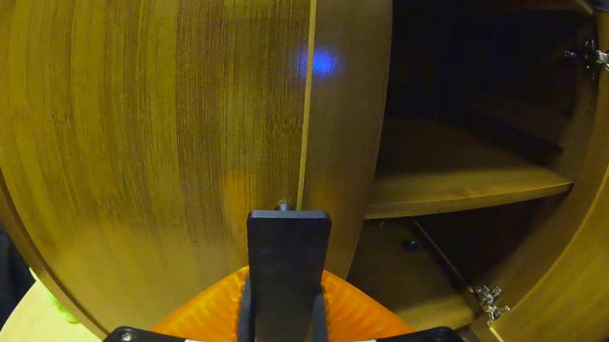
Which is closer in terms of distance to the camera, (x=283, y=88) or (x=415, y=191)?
(x=283, y=88)

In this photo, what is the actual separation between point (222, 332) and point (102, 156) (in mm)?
106

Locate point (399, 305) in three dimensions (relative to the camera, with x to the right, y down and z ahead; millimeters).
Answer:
(144, 232, 356)

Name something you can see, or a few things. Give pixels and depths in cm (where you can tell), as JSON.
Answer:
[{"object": "shelf", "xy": [458, 179], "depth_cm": 18.6}, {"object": "black upright handle", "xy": [287, 240]}]

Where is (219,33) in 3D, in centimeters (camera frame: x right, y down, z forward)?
(-3.3, -6.1, 9.3)

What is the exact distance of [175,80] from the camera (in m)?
0.100

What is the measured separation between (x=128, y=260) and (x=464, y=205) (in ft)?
0.713

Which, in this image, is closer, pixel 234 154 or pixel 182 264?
pixel 234 154

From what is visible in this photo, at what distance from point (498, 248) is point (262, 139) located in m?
0.387

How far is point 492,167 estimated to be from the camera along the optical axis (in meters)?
0.212

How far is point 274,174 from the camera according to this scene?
125 millimetres

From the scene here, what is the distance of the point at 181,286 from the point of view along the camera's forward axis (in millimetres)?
158

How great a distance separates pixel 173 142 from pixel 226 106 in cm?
3.1

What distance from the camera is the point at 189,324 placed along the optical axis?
0.082 m

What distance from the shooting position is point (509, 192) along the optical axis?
0.533 ft

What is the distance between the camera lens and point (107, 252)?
0.458ft

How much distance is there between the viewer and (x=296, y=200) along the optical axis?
0.131 metres

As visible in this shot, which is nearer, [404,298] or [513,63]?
[513,63]
